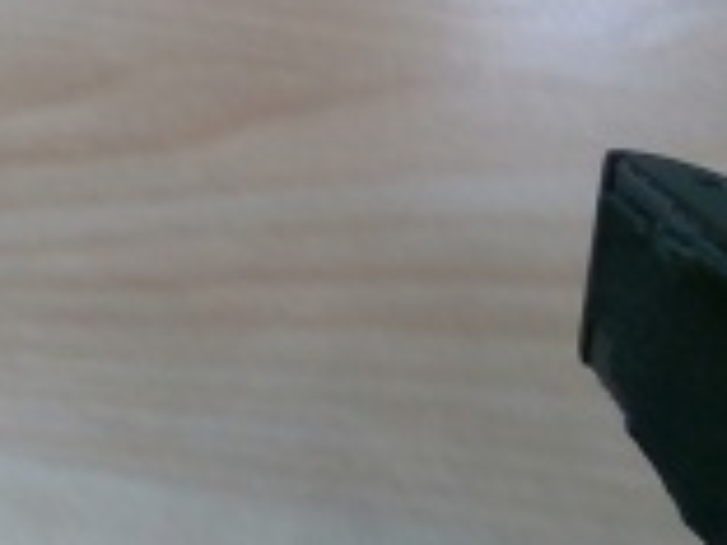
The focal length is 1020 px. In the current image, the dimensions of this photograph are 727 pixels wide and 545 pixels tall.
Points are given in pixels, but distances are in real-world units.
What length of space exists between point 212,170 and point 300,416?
51mm

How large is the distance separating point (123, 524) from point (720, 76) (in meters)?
0.131

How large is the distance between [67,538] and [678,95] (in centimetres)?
12.9

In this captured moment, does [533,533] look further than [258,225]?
No

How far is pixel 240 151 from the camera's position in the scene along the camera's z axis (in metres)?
0.183

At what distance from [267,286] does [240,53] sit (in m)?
0.057

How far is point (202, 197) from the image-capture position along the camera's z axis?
17.7 centimetres

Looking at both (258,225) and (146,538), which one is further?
(258,225)

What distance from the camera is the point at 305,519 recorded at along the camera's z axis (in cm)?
14.3

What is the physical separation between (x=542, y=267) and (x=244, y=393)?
52mm

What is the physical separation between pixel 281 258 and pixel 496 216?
0.119ft

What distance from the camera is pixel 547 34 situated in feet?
0.657

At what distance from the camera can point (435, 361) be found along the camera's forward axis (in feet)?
0.519

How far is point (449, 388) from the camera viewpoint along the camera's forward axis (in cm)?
15.5

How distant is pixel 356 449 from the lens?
5.89 inches

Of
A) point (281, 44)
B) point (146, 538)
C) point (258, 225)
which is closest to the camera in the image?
point (146, 538)

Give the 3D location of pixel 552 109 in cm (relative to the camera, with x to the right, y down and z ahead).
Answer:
(3.3, -3.0, 18.9)

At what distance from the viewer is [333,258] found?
16.9cm

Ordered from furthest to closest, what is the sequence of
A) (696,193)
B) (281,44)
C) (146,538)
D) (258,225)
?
(281,44), (258,225), (146,538), (696,193)

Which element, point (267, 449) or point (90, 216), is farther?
point (90, 216)

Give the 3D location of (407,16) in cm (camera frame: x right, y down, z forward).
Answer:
(0.9, -5.2, 20.5)

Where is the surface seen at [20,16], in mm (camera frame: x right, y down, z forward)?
(-74, -55, 207)

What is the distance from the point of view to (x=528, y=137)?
0.606 ft
